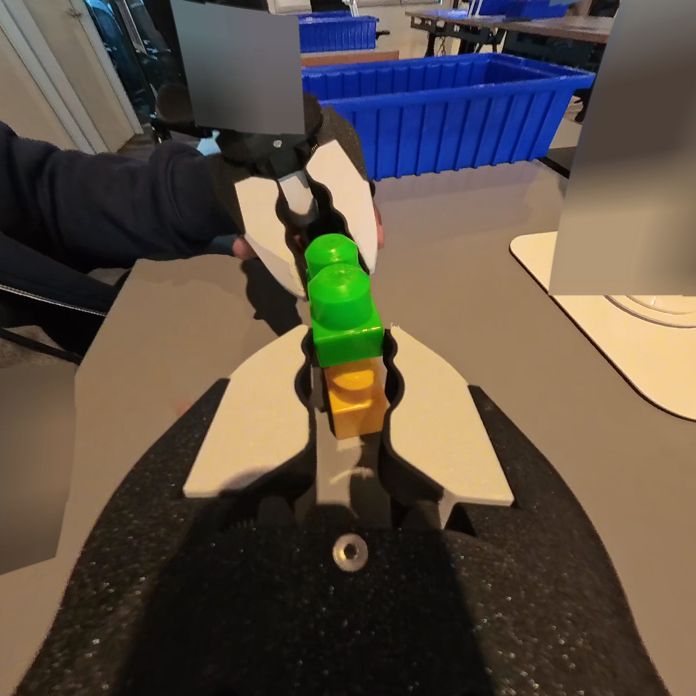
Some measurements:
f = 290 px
Q: Quick one: depth of point x=616, y=450?
(1) 324 millimeters (2) 100 millimeters (3) 180 millimeters
A: 3
Q: How far is point x=71, y=139 from where the picture was taken?
(1) 12782 millimeters (2) 7219 millimeters (3) 2302 millimeters (4) 4077 millimeters
A: 3
Q: In this image, which is closer: point x=539, y=262 or point x=466, y=431?
(1) point x=466, y=431 (2) point x=539, y=262
A: 1
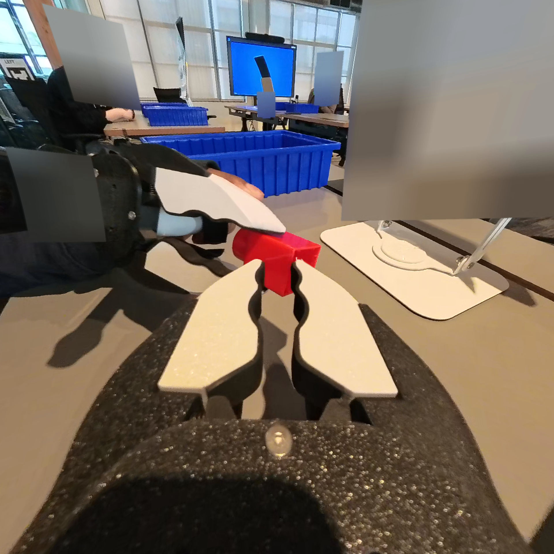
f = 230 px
Q: Quick one: depth of point x=13, y=318?
(1) 150 millimeters (2) 245 millimeters
A: 2
Q: How far is point x=44, y=327 from where the picture was taken?
(1) 236 millimeters (2) 115 millimeters (3) 165 millimeters
A: 1
Q: In this image, which is closer: point x=90, y=321 or point x=199, y=351?
(1) point x=90, y=321 (2) point x=199, y=351
A: 2
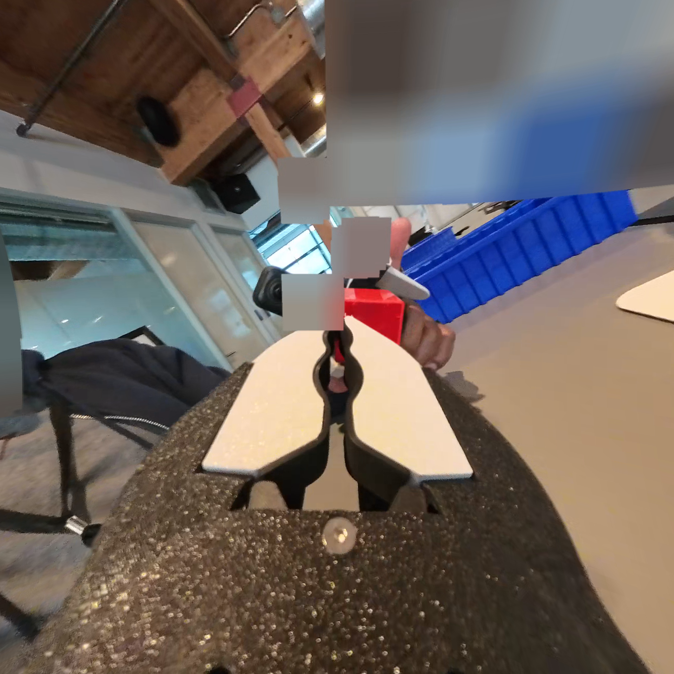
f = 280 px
Q: Quick one: depth of point x=268, y=441?
(1) 48 millimeters (2) 70 millimeters
A: 2
Q: How far is point x=247, y=333 from where the picture was taken?
(1) 1598 millimeters (2) 2276 millimeters (3) 3241 millimeters (4) 1122 millimeters
A: 3
Q: In this image, which is closer: point x=589, y=405 or point x=459, y=299?
(1) point x=589, y=405 (2) point x=459, y=299
A: 1
